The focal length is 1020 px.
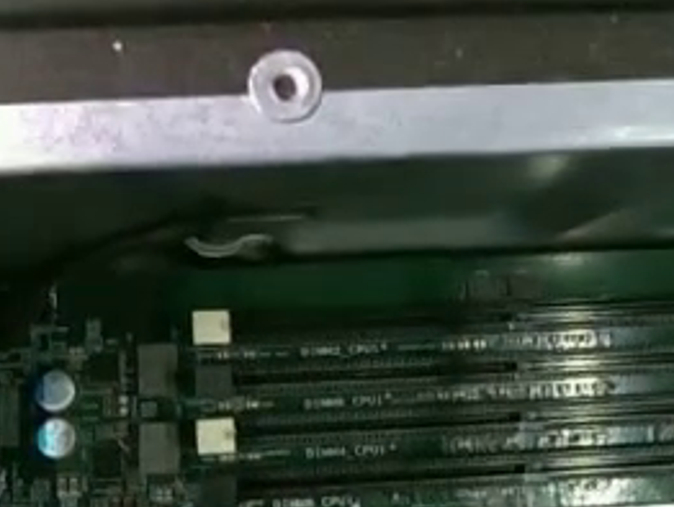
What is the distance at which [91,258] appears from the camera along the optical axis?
0.193 m

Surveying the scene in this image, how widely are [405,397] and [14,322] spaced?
8.3 cm

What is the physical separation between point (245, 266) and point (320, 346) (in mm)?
23

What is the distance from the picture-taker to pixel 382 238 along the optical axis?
212 millimetres

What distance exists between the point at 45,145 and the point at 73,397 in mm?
142

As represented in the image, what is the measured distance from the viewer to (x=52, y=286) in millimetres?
208

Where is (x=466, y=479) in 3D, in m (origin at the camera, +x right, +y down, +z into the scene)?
(0.026, 0.046, 0.217)

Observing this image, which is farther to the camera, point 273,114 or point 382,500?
point 382,500

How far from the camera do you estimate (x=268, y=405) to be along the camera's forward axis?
212 mm

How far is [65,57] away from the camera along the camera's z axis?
2.66 inches

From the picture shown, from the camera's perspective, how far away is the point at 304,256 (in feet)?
0.709

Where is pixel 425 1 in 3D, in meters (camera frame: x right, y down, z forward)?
(0.006, -0.018, 0.070)

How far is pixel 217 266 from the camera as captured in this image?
0.214m

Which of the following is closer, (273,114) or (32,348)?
(273,114)

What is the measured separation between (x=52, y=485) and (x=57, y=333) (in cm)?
3.0

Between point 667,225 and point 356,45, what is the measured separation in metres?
0.162

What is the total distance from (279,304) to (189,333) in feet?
0.065

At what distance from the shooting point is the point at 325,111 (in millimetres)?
70

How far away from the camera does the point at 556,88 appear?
0.072 m

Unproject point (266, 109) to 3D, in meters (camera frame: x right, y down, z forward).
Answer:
(-0.005, -0.010, 0.069)

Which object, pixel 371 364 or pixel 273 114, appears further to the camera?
pixel 371 364
